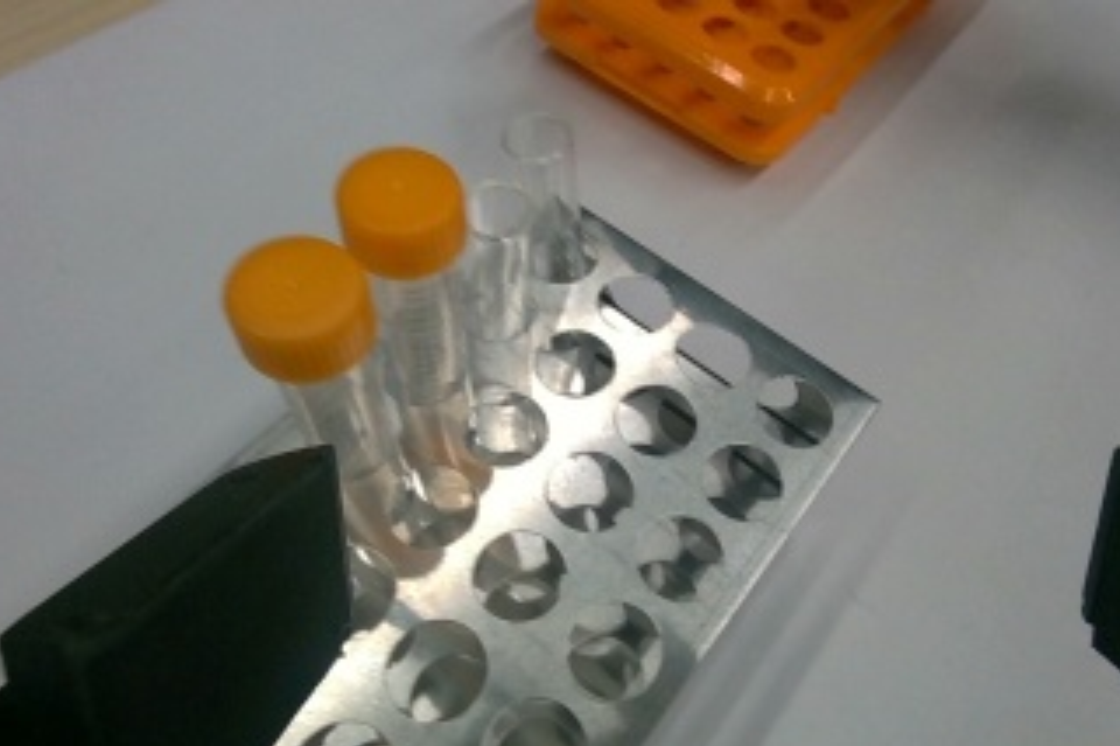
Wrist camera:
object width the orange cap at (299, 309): 0.019 meters
